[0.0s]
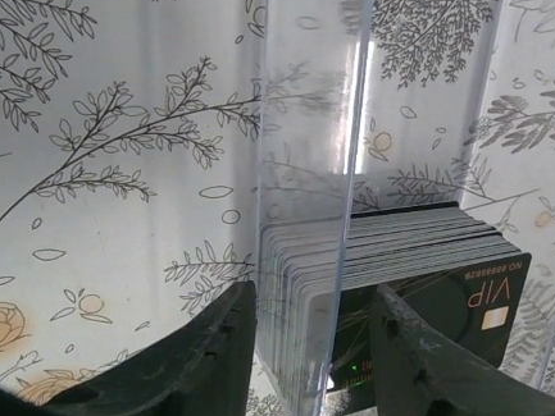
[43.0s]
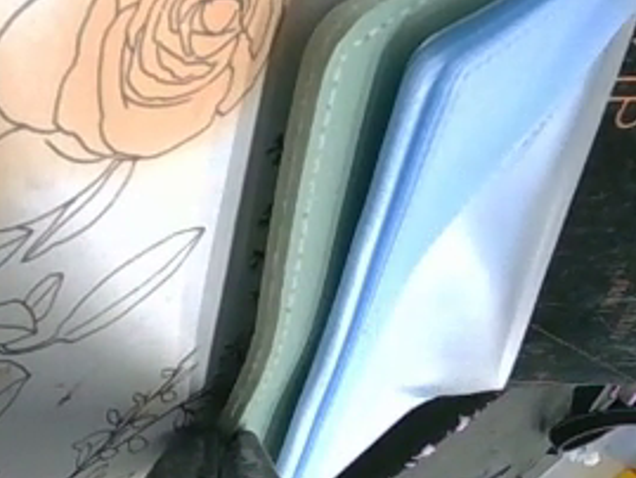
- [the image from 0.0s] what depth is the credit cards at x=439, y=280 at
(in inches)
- 6.9 inches.
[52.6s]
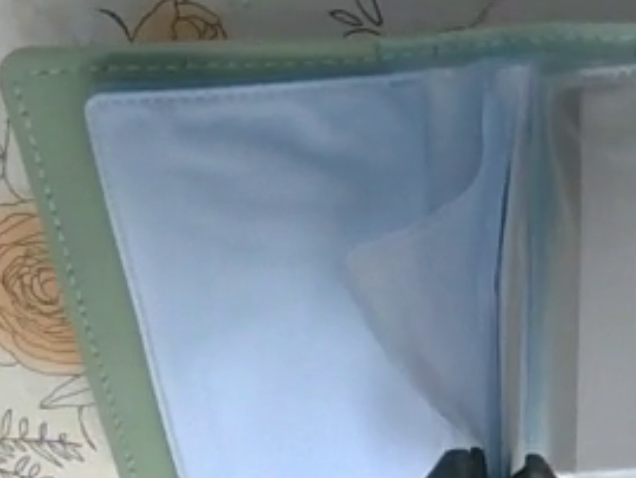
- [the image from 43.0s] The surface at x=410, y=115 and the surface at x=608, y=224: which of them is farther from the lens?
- The surface at x=608, y=224.
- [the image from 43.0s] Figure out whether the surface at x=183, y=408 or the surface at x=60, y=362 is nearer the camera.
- The surface at x=60, y=362.
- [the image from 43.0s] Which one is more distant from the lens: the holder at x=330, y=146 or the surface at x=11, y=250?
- The holder at x=330, y=146.
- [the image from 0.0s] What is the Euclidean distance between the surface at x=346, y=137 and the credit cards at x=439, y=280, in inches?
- 2.4 inches.
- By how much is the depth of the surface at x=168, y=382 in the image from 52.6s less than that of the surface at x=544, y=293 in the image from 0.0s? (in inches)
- 2.6 inches.
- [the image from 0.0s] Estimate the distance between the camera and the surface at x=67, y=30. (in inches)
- 6.0 inches.
